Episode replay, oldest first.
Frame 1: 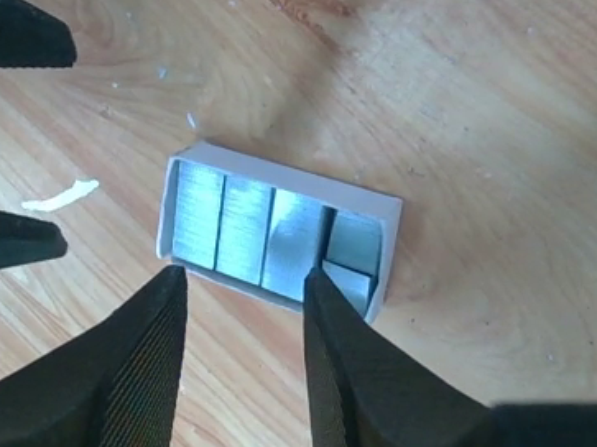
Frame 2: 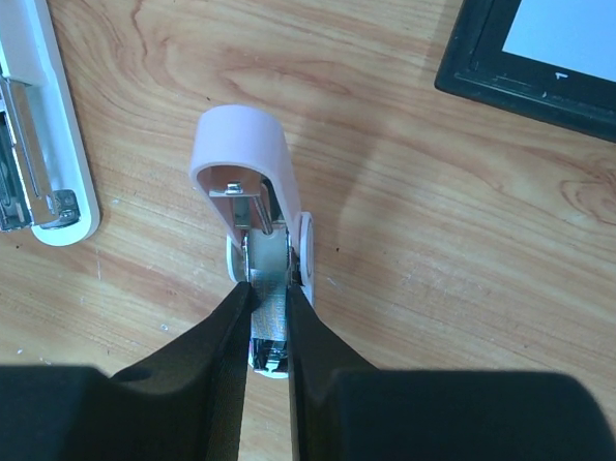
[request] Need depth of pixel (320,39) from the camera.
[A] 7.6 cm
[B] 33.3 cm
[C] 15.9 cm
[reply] [C] 15.9 cm
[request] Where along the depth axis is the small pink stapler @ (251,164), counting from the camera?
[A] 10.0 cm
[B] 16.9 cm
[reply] [A] 10.0 cm
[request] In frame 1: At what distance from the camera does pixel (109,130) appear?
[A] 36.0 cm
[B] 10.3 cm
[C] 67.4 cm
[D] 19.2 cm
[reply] [D] 19.2 cm
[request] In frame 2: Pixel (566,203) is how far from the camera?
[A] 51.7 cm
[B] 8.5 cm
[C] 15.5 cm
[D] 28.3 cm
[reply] [C] 15.5 cm
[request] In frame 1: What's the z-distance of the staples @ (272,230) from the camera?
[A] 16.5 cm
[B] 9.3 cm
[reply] [A] 16.5 cm
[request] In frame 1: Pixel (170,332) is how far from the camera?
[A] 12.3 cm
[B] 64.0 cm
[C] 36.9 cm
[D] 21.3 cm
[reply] [A] 12.3 cm
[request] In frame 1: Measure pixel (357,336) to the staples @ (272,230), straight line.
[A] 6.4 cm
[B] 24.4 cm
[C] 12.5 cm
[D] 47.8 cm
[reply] [A] 6.4 cm
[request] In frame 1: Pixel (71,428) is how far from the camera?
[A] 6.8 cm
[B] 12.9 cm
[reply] [A] 6.8 cm
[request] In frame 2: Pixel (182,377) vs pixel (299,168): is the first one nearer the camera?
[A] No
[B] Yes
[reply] [B] Yes
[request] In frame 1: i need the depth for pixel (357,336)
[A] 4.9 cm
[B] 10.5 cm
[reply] [B] 10.5 cm
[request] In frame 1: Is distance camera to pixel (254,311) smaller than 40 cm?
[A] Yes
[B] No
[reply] [A] Yes
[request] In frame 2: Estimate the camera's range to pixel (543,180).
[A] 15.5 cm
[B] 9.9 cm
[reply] [A] 15.5 cm
